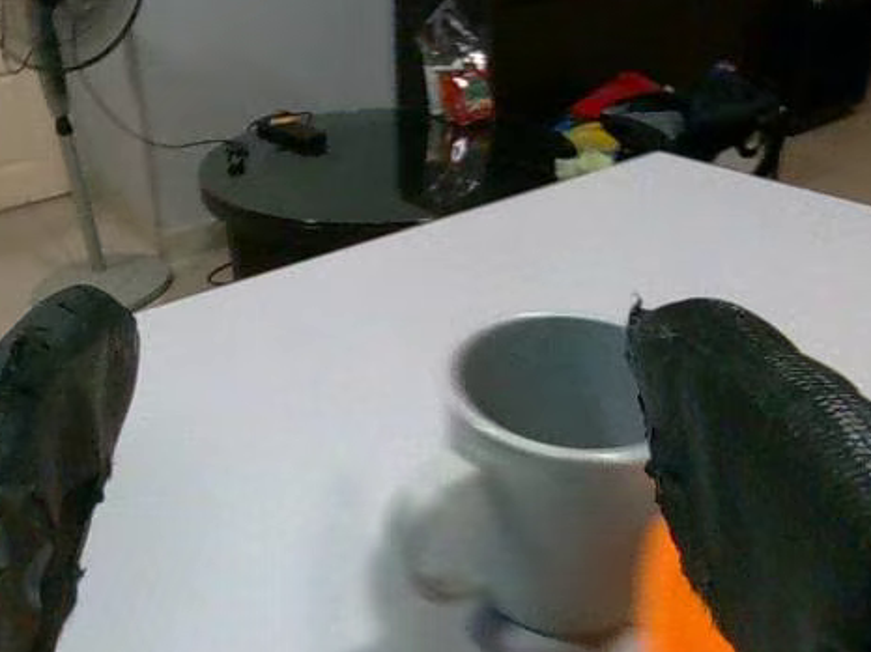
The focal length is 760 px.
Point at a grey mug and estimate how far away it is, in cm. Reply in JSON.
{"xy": [544, 477], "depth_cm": 23.4}
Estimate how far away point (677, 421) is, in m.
0.087
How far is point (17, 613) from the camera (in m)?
0.066
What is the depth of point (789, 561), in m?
0.068
